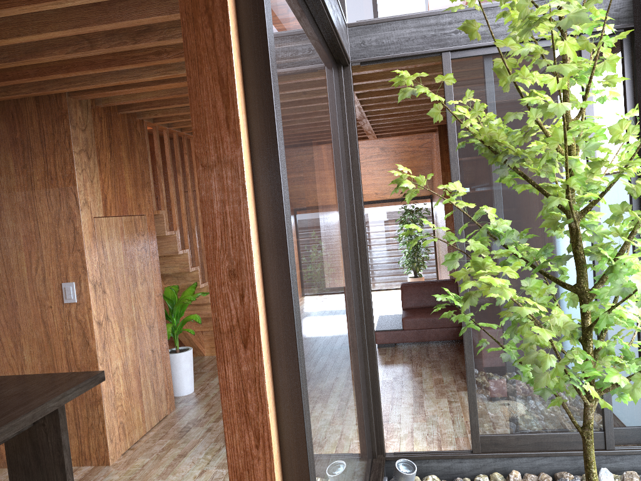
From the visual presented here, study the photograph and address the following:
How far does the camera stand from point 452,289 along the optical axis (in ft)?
19.9

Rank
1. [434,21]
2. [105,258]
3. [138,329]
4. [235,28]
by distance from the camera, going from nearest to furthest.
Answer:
[235,28], [434,21], [105,258], [138,329]

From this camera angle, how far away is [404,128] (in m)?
6.14

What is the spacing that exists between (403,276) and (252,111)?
852cm

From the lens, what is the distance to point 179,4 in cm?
109

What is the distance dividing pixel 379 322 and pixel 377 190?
353 cm

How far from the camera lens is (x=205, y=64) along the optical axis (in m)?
1.10

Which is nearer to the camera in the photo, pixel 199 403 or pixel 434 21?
pixel 434 21

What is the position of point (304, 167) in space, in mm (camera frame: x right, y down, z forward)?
(-82, -250, 1821)

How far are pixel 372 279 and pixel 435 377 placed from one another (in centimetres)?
500

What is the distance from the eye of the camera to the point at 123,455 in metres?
3.62

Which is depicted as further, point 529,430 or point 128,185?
point 128,185

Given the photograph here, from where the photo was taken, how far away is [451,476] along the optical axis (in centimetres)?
321

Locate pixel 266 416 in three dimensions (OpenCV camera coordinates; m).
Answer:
(-0.13, 0.35, 1.13)

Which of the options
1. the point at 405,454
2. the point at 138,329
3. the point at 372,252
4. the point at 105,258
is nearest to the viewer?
the point at 405,454

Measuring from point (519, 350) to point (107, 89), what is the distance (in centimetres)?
285

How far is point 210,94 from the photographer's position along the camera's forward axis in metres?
1.10

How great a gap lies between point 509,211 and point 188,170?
3.21m

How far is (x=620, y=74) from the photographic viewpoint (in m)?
2.99

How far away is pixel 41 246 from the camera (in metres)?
3.44

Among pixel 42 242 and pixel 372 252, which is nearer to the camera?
pixel 42 242

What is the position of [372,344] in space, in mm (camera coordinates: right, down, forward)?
(246, 580, 3207)

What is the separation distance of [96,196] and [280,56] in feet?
7.95
